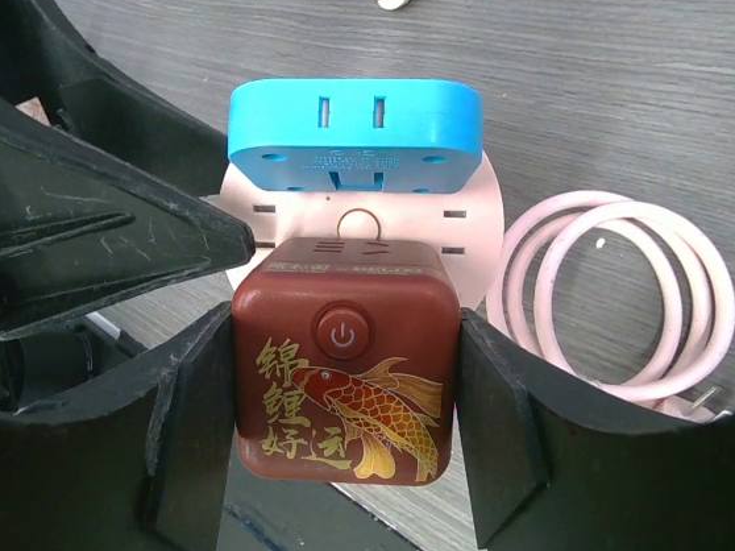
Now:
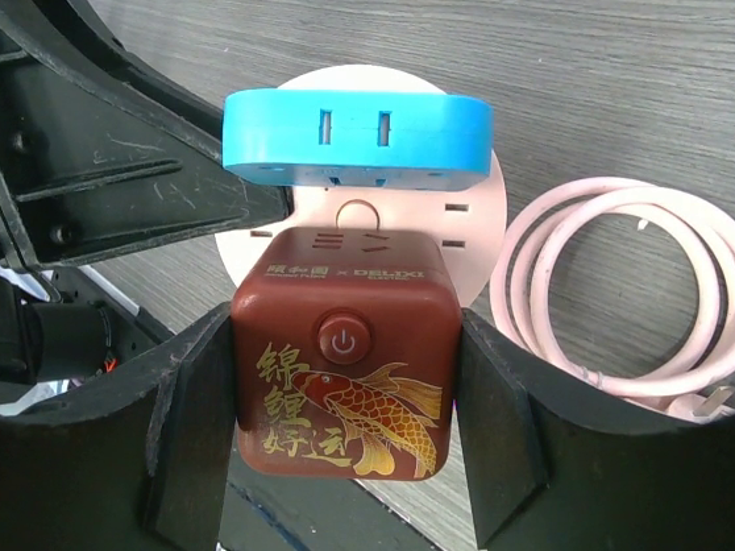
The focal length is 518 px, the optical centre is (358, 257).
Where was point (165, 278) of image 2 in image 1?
[147, 301]
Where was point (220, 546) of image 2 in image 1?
out of view
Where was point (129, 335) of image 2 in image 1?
[111, 357]
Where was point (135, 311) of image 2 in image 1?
[116, 335]
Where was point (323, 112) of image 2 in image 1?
moved
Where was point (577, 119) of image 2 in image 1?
[539, 148]
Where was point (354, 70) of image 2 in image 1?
hidden
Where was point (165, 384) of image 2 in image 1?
on the gripper
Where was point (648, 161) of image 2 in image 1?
[603, 187]
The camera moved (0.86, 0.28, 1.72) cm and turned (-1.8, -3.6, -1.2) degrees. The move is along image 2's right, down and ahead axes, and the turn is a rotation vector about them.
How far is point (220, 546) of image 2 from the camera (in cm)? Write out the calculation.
Same point in image 1: out of view, so can't triangulate
Depth ≈ 35.0 cm
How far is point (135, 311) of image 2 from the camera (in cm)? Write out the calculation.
Same point in image 1: (116, 335)
Lens distortion: small
Without the rotation = (116, 335) rotated by (1.8, 3.6, 1.2) degrees = (154, 312)
Shift in x = 154 - 135 = 19 px
Pixels from centre = 154 - 358 = -204 px
Depth = (focal length × move right - pixels from centre × move ahead) / shift = (518 × 0.86 - (-204) × 1.72) / 19 = (445.48 - (-350.88)) / 19 = 796.36 / 19 = 41.9 cm
